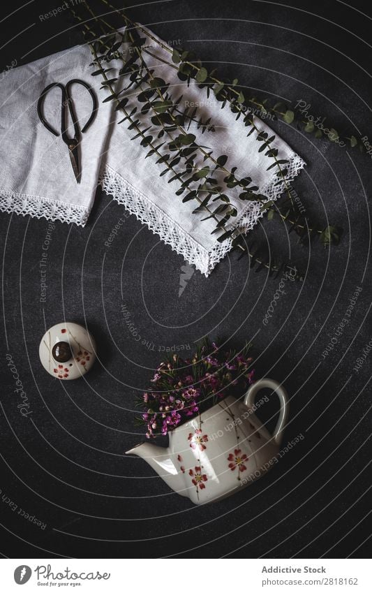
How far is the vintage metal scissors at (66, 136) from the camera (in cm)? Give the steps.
Edges: (95, 92), (74, 176)
Real size parallel to the image plane ≈ 15.3 cm
Size in pixels = √((95 − 74)² + (176 − 92)²) = 87 px
Focal length ≈ 470 px
Distance = focal length × real size ÷ size in pixels = 470 × 15.3 ÷ 87 = 82.7 cm
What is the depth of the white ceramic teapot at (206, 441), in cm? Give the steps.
Edges: (152, 469), (286, 396)
Real size parallel to the image plane ≈ 23.6 cm
Size in pixels = √((286 − 152)² + (469 − 396)²) = 153 px
Distance = focal length × real size ÷ size in pixels = 470 × 23.6 ÷ 153 = 72.5 cm
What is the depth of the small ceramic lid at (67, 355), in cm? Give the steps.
Edges: (67, 322), (67, 380)
Real size parallel to the image plane ≈ 10.2 cm
Size in pixels = 380 − 322 = 58 px
Distance = focal length × real size ÷ size in pixels = 470 × 10.2 ÷ 58 = 82.7 cm
